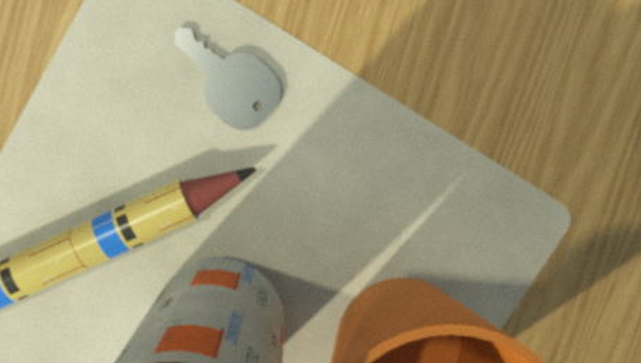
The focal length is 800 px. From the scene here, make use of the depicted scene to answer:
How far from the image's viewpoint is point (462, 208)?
32.8cm

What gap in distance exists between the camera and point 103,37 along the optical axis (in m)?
0.315

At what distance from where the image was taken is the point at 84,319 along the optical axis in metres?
0.328

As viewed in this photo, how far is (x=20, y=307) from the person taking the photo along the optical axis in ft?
1.073

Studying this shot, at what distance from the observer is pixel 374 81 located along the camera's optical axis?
321mm

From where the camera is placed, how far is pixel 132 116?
0.319m

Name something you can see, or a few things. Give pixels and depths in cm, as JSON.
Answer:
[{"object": "key", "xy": [233, 82], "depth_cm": 31.6}, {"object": "marker", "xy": [86, 245], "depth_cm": 30.7}]

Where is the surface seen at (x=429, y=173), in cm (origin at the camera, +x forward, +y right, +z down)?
(32.6, 4.4, -0.3)

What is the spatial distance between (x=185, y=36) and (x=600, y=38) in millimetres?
162

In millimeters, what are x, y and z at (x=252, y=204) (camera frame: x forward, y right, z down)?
(325, -28, 9)

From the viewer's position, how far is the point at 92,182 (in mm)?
322

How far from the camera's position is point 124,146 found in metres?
0.321
